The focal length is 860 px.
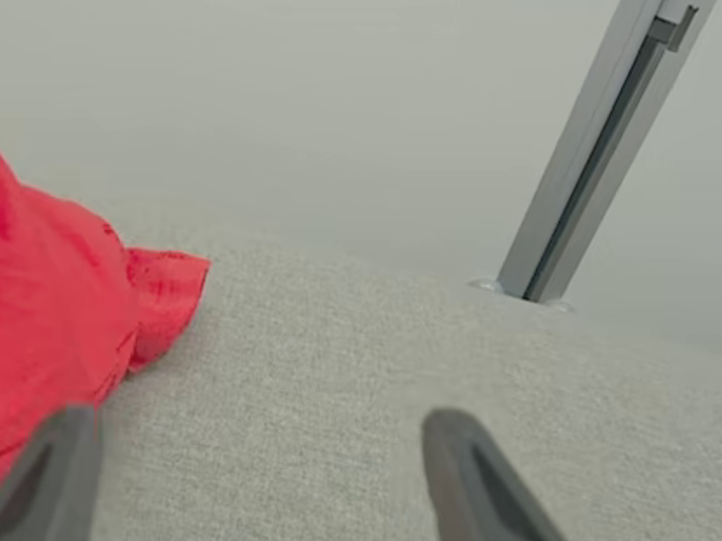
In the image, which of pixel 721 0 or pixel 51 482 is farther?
pixel 721 0

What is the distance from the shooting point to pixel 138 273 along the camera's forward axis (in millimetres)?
337

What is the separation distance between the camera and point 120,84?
758 mm

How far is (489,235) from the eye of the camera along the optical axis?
2.616 feet

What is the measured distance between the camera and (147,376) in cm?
30.7

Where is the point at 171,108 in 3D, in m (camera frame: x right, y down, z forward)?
(-0.168, -0.141, 0.763)

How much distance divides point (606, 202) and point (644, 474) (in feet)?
1.567

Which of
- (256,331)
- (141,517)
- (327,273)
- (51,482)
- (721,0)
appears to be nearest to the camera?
(51,482)

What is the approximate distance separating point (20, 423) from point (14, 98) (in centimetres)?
63.5

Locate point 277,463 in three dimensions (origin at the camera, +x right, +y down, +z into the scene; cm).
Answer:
(-2.8, 6.5, 28.2)

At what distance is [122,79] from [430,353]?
0.487 m

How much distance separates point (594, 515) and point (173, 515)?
150mm

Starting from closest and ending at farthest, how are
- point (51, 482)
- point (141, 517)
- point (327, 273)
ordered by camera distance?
point (51, 482) → point (141, 517) → point (327, 273)

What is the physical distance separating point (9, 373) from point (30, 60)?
0.613 m

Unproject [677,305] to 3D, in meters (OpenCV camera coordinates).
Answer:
(0.290, 0.035, 0.821)

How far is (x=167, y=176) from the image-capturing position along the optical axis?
2.587 ft

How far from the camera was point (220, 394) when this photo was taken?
0.309 metres

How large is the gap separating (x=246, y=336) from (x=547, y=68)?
1.531 ft

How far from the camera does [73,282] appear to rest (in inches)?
9.91

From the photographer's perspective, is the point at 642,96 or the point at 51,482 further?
the point at 642,96

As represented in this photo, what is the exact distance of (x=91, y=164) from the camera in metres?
0.789

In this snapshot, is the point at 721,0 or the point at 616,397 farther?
the point at 721,0

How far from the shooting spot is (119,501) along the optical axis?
247 mm
